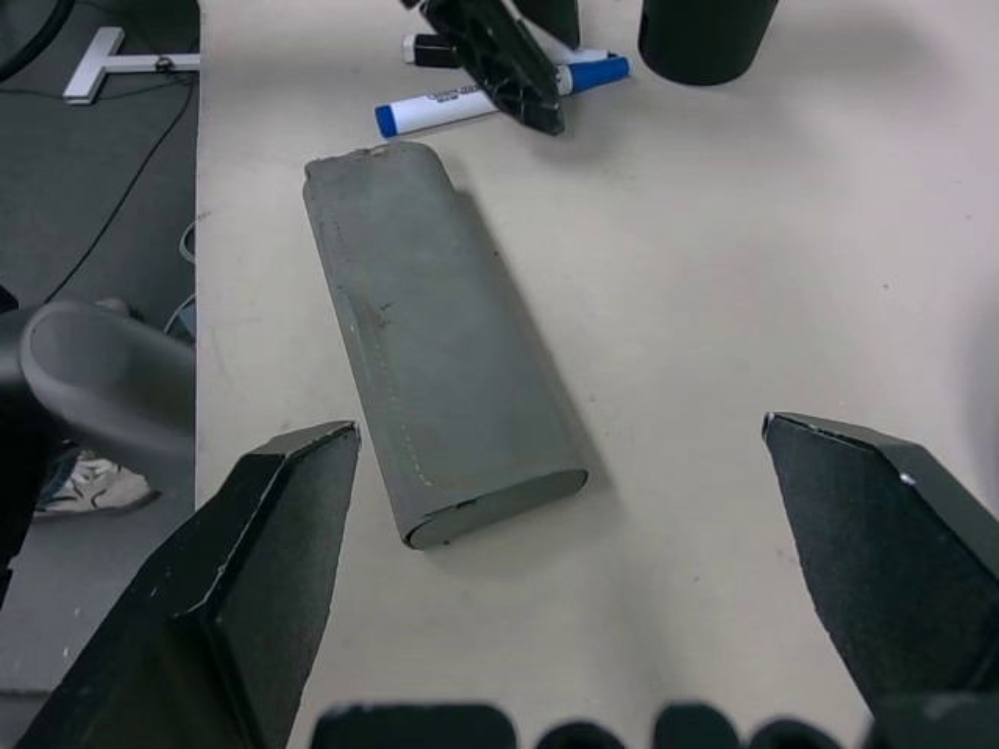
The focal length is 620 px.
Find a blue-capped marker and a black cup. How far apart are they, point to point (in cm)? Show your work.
Blue-capped marker: pixel (431, 110), depth ≈ 26.4 cm
Black cup: pixel (698, 42), depth ≈ 26.6 cm
Gap in the image plane ≈ 12.0 cm
Depth gap = 26.6 - 26.4 = 0.2 cm
Distance = √(gap in the image plane² + depth gap²) = √(12.0² + 0.2²) = 12.0 cm
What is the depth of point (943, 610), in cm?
6.3
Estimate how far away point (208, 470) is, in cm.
18.8
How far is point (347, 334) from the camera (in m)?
0.200
